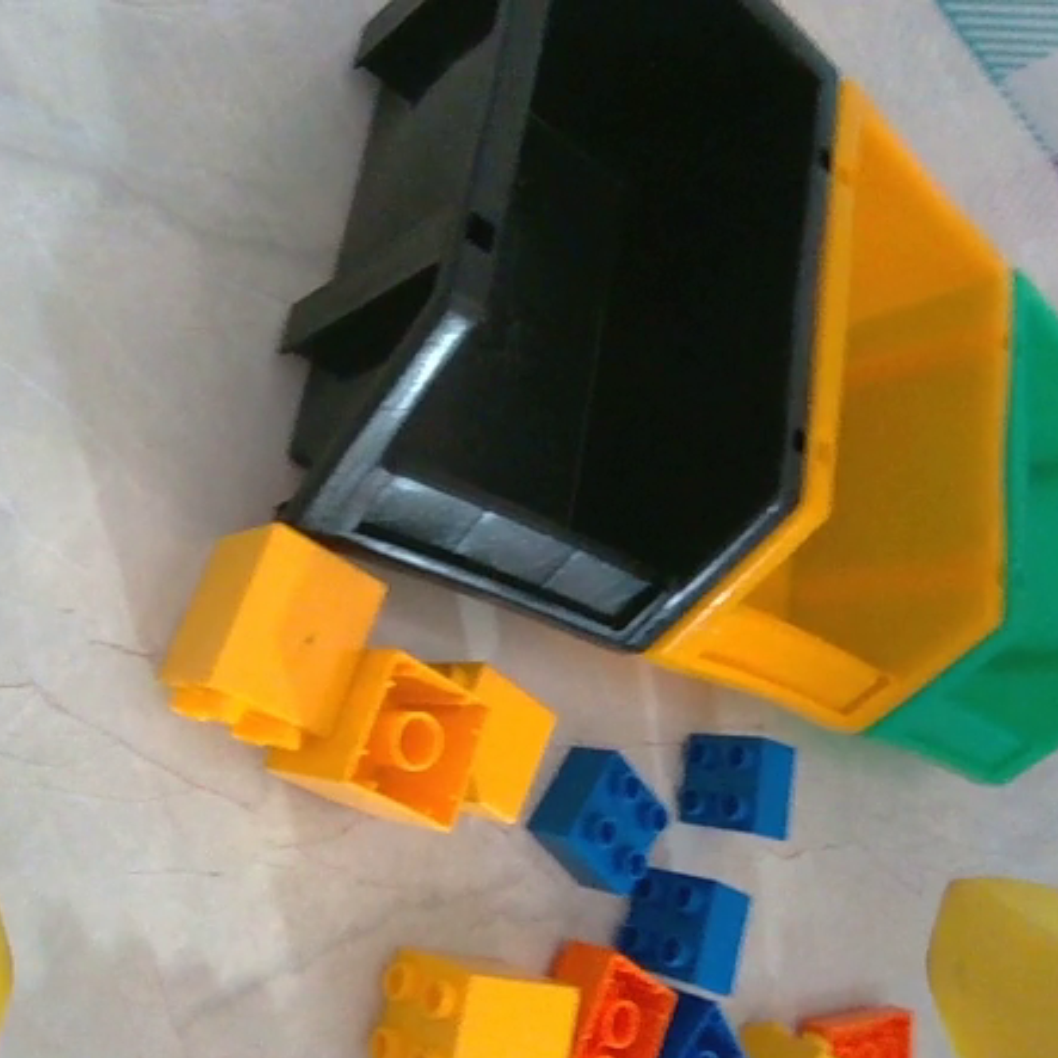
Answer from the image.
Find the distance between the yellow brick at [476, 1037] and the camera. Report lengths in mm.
226mm or so.

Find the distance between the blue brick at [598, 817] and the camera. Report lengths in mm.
269mm or so.

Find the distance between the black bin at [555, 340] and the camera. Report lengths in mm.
303mm or so.

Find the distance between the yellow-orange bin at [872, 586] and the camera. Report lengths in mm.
346mm or so.

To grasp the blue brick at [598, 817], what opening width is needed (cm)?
About 3.6cm.

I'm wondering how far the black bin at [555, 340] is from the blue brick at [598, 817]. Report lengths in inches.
The distance is about 5.9in.

